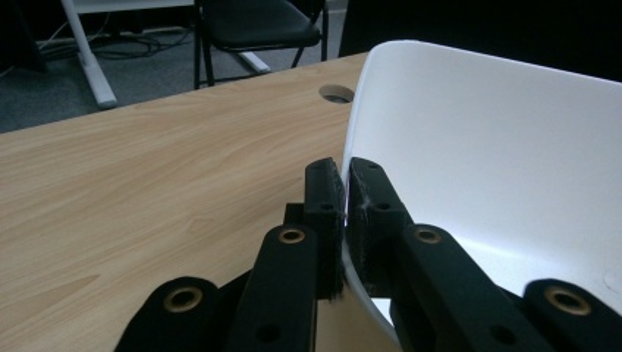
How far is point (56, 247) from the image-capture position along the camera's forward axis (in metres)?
0.224

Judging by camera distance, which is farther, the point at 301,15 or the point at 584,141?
the point at 301,15

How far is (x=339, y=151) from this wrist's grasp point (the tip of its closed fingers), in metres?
0.231

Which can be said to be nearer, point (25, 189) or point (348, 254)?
point (348, 254)

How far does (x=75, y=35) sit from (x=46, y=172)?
1494mm

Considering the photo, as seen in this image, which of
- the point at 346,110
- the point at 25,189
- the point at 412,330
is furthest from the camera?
the point at 346,110

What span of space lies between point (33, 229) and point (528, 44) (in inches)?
40.91

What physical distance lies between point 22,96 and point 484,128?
5.707 feet

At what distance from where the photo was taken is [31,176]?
0.875ft

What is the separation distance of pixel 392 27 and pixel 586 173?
1.126 m

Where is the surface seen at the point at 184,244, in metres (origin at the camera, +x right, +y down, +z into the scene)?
(-0.094, 0.051, 0.238)

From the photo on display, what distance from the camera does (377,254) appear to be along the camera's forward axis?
78 mm

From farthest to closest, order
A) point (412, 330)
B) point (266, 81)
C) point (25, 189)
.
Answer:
point (266, 81) > point (25, 189) > point (412, 330)

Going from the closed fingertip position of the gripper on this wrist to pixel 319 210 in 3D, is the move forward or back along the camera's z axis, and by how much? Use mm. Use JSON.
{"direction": "back", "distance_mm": 34}

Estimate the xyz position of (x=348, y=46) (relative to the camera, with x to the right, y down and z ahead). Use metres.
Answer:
(0.173, -0.582, 1.422)

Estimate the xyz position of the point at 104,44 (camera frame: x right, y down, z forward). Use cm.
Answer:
(-109.7, -70.4, 168.7)

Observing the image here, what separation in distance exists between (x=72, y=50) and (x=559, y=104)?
1969 mm

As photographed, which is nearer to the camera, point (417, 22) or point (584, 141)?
point (584, 141)

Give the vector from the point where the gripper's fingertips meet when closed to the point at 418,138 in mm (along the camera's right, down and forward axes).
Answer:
(64, -32, 104)

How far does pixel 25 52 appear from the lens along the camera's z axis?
3.851ft

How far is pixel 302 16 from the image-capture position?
3.623ft

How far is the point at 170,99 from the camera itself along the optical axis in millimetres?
371

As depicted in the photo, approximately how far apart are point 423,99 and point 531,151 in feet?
0.275

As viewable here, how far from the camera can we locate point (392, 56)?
193mm

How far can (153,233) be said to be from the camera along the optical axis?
0.242 metres

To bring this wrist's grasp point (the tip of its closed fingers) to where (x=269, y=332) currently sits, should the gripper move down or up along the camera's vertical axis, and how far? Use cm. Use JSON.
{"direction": "down", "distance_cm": 1.8}

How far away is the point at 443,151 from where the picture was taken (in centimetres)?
22.0
